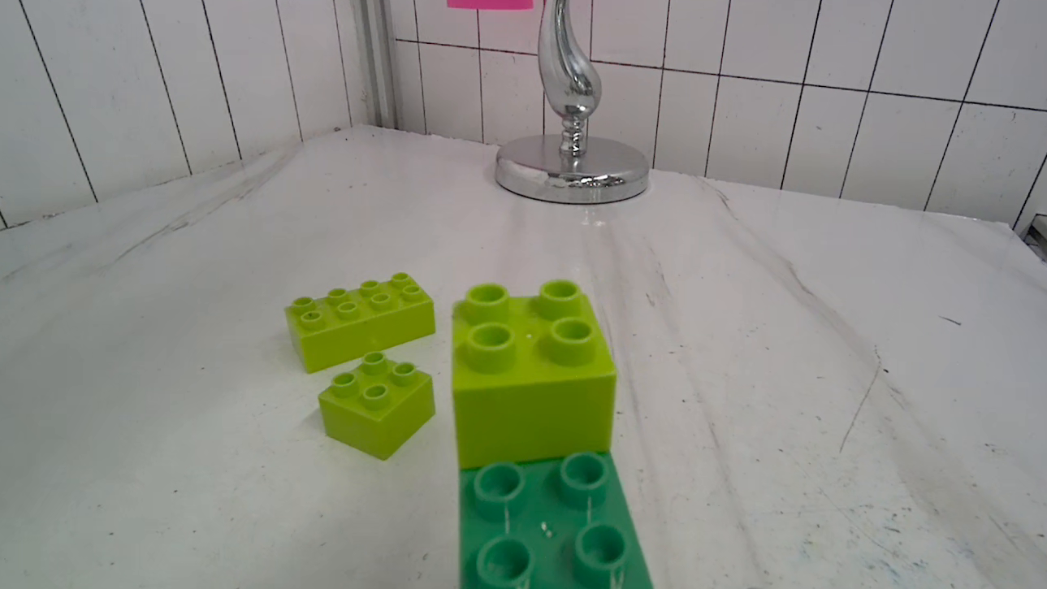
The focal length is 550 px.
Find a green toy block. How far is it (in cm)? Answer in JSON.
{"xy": [530, 348], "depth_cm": 10.2}
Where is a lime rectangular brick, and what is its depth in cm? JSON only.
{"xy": [346, 325], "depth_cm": 25.0}
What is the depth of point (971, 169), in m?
0.518
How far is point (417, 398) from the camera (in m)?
0.217
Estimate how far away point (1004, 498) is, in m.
0.212
